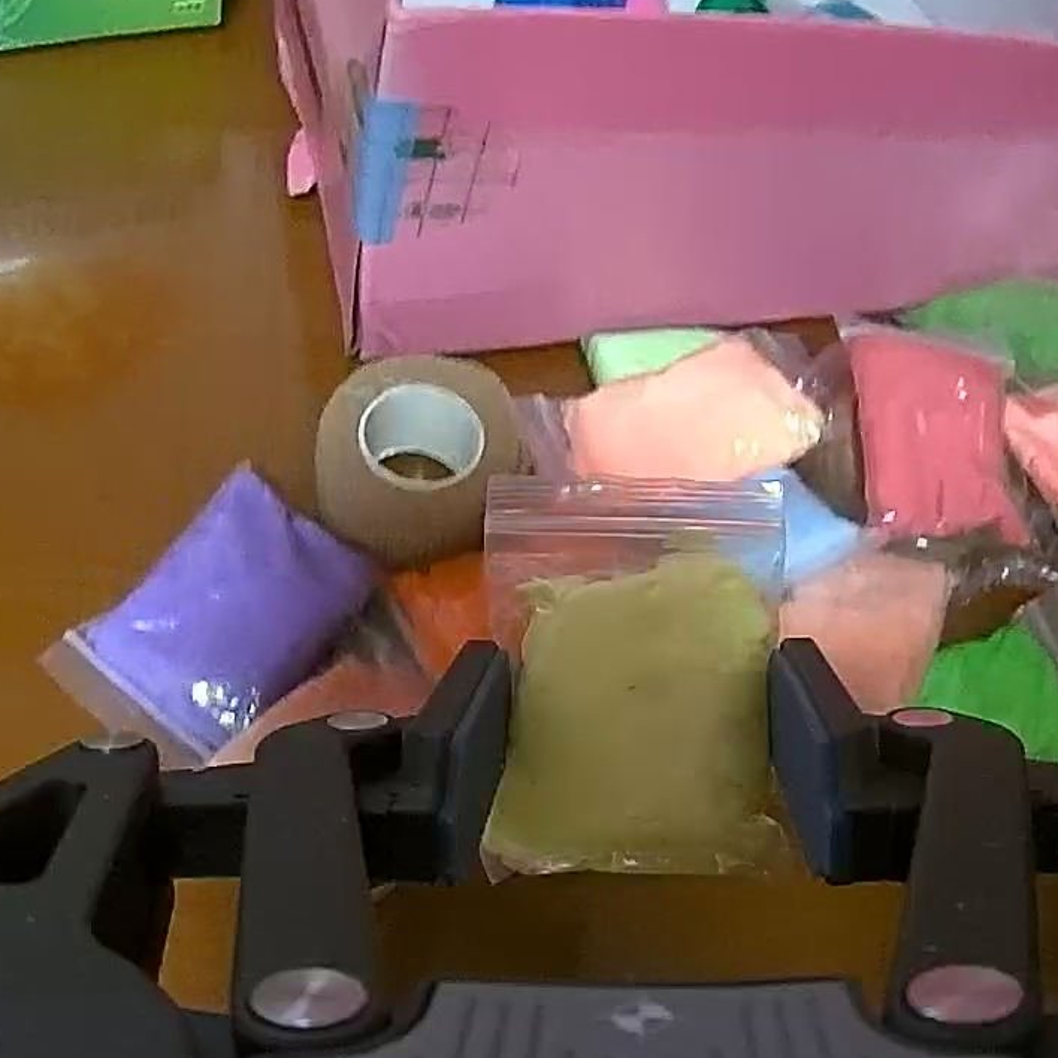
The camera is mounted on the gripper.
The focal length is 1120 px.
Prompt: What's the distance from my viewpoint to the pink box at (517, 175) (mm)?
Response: 256

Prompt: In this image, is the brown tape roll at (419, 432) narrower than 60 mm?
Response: Yep

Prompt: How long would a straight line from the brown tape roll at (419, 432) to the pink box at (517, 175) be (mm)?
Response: 65

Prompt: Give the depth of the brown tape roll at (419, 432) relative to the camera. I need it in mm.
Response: 261

